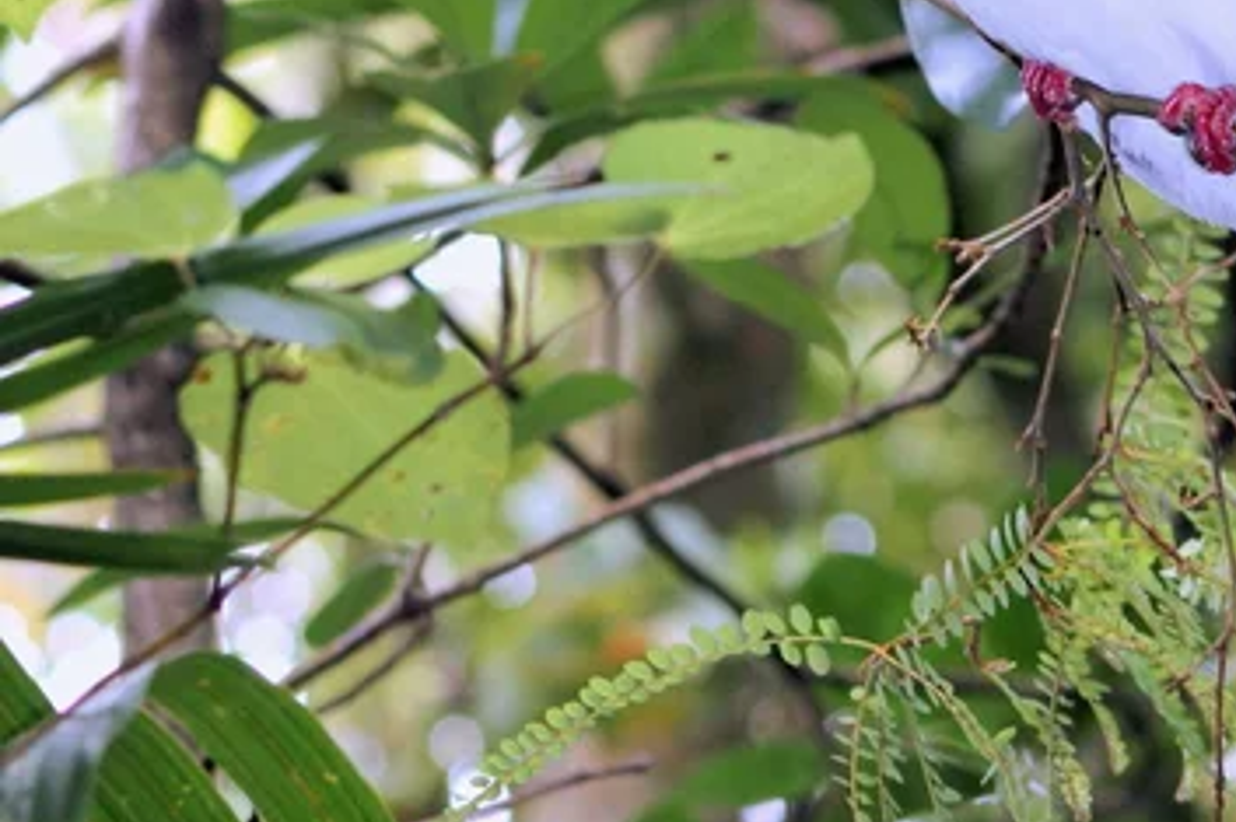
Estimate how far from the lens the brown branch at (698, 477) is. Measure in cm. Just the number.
150.6

